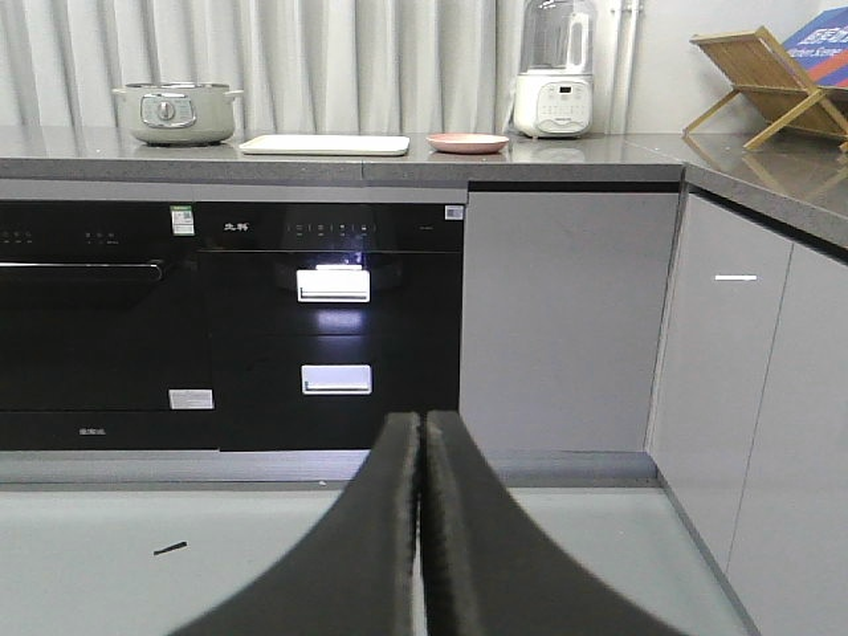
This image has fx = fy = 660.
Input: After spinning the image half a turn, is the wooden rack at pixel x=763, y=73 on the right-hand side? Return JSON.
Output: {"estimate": "no"}
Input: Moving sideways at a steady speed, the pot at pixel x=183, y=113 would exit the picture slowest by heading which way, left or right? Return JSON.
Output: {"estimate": "right"}
